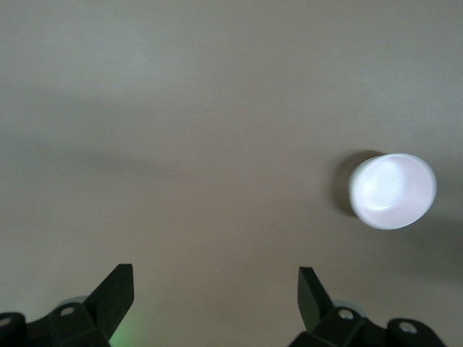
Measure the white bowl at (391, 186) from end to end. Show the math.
Real span ≈ 12.4 cm
Edges: (349, 191), (435, 191)
Span in the image = 435 − 349 = 86 px
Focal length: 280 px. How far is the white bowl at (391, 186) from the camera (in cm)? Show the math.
Depth = focal length × real span / span in the image = 280 × 12.4 / 86 = 40.4 cm
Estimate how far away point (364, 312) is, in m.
0.514
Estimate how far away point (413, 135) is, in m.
0.443
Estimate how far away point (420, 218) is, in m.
0.465
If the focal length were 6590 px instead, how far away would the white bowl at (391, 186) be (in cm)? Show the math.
Depth = focal length × real span / span in the image = 6590 × 12.4 / 86 = 950.2 cm
